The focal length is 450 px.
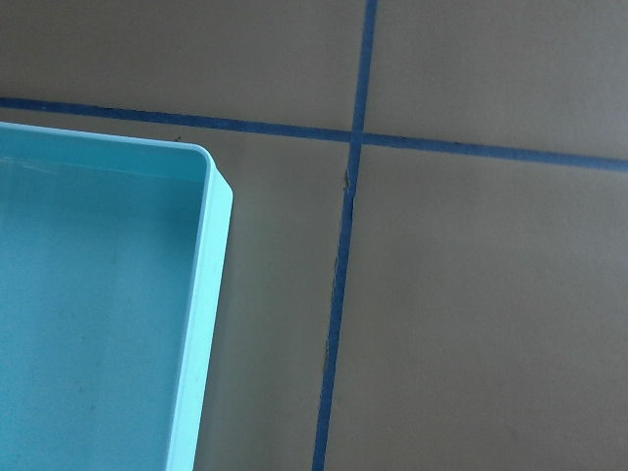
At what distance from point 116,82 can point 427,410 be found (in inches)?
16.02

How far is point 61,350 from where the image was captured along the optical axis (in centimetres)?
40.6

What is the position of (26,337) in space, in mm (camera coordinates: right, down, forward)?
(-260, 93, 408)

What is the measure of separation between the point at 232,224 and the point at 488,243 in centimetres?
22.6

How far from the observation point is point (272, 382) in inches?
15.62

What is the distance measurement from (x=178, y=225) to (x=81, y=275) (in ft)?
0.32

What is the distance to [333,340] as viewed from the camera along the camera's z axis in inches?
15.61

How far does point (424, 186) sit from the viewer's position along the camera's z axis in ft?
1.32

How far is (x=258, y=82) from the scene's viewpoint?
1.361 feet

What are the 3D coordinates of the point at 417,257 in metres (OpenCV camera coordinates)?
(0.090, 0.021, 0.398)

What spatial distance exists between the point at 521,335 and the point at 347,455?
0.596 ft

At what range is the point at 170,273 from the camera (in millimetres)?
405

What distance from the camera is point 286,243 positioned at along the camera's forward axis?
0.40 m

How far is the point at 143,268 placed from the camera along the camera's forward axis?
1.332ft

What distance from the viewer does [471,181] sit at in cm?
40.0

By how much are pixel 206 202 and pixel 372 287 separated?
16.9 centimetres

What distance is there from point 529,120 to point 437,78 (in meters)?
0.09

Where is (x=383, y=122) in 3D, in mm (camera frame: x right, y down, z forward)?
(61, -100, 407)
